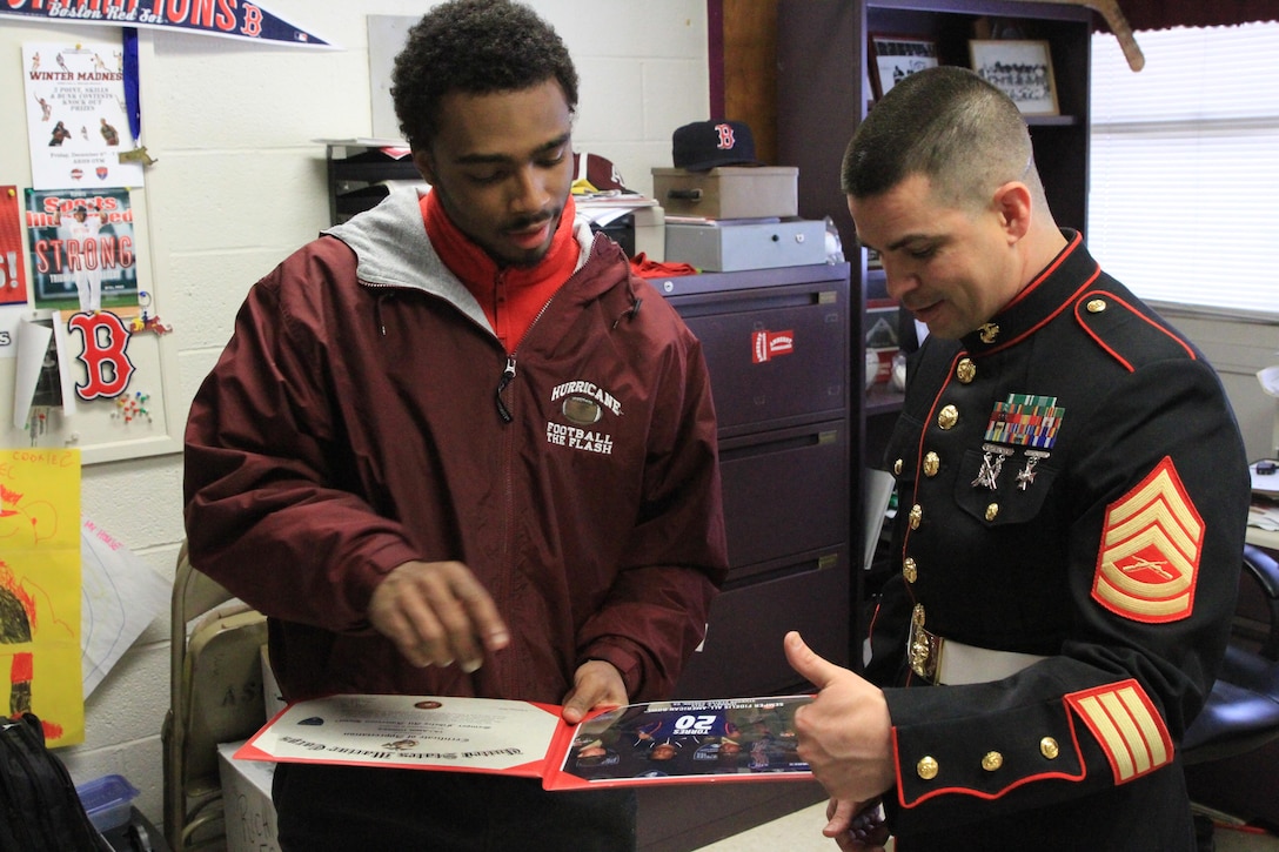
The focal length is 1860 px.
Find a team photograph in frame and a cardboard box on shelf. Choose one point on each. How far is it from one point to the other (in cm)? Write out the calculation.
Team photograph in frame: at (1018, 72), depth: about 388.2 cm
Cardboard box on shelf: at (728, 192), depth: about 331.8 cm
Difference across the image: about 70.9 cm
Depth difference = 388.2 - 331.8 = 56.4 cm
Total distance = sqrt(difference across the image^2 + depth difference^2) = sqrt(70.9^2 + 56.4^2) = 90.6 cm
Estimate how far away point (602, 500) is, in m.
2.257
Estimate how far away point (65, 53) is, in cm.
299.4
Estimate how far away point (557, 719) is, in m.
2.147
